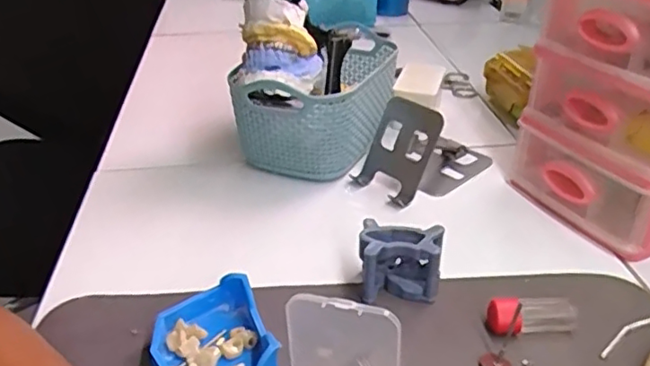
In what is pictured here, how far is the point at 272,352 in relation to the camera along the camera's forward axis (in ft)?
1.062

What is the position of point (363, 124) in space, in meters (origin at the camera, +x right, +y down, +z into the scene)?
(0.033, -0.050, 0.521)

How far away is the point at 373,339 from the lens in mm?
332

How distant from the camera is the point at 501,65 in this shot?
2.163 feet

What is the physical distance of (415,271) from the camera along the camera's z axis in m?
0.396

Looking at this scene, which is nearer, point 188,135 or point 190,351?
point 190,351

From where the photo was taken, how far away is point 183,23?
1.108 meters

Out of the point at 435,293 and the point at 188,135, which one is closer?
the point at 435,293

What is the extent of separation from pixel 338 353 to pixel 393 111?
25.0 centimetres

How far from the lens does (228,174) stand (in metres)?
0.539

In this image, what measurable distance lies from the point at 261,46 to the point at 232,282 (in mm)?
215

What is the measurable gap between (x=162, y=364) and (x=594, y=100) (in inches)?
13.18

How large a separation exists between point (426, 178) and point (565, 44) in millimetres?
171

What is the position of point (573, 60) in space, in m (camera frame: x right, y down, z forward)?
(0.182, -0.090, 0.445)

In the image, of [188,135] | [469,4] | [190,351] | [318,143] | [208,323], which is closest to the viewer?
[190,351]

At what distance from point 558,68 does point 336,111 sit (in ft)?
0.567

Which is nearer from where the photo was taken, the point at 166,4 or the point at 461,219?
the point at 461,219

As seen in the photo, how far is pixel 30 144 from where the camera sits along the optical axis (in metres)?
1.459

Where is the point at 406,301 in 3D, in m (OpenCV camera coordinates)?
(0.053, 0.078, 0.397)

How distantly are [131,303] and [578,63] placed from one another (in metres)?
0.355

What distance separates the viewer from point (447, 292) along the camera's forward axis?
40.4cm

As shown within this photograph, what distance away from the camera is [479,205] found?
20.43 inches

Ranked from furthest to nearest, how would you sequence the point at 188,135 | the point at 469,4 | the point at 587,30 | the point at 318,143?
the point at 469,4 > the point at 188,135 > the point at 318,143 > the point at 587,30
